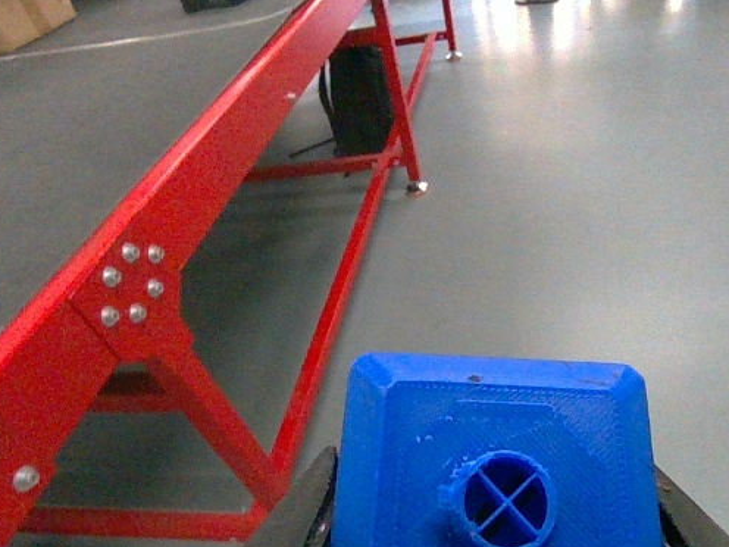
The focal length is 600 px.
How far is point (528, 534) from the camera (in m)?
0.070
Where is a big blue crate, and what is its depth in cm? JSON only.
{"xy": [498, 512], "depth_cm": 7.1}
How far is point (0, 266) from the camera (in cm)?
58.9
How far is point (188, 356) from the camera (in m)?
0.735
